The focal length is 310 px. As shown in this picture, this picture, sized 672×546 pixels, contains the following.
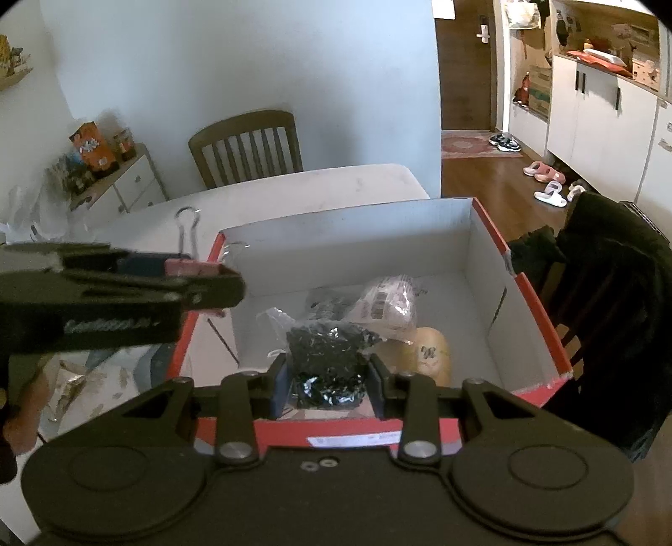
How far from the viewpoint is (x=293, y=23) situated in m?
0.839

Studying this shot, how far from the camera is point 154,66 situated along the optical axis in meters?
0.886

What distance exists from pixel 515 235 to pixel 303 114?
1.275 m

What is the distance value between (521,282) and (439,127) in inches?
47.10

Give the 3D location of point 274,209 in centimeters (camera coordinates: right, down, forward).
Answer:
(-9.8, -13.9, 54.8)

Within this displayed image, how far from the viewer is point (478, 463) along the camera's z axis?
0.158ft

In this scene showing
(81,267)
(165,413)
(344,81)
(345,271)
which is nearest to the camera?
(165,413)

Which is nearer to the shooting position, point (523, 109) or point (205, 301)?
point (205, 301)

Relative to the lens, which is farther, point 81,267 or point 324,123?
point 324,123

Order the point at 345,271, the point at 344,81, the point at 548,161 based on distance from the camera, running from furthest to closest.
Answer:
the point at 548,161
the point at 344,81
the point at 345,271

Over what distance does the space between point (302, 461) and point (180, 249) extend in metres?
0.543

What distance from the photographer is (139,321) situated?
0.321 ft

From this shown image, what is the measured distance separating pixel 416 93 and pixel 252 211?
936mm

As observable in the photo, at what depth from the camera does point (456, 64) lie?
6.876 feet

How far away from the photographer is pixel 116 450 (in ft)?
0.151

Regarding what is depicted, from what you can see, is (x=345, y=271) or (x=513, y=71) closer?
(x=345, y=271)

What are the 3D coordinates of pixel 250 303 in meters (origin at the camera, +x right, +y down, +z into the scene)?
(-0.098, 0.022, 0.387)

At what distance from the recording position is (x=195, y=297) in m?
0.134

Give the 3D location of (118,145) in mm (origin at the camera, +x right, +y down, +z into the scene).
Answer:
(-911, -610, 1029)

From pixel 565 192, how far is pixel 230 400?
96.81 inches

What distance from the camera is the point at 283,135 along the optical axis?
1.154m

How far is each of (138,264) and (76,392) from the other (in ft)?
1.074

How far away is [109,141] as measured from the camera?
3.303ft
